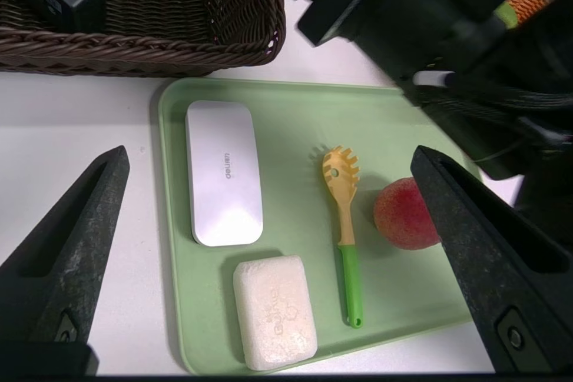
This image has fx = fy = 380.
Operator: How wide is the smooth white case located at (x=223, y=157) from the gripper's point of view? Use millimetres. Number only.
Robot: 62
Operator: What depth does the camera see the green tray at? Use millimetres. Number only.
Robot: 415
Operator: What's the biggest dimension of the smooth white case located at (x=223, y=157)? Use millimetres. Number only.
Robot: 130
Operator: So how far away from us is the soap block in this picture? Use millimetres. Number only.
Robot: 310
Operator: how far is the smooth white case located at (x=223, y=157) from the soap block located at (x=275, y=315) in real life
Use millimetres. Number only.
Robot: 138
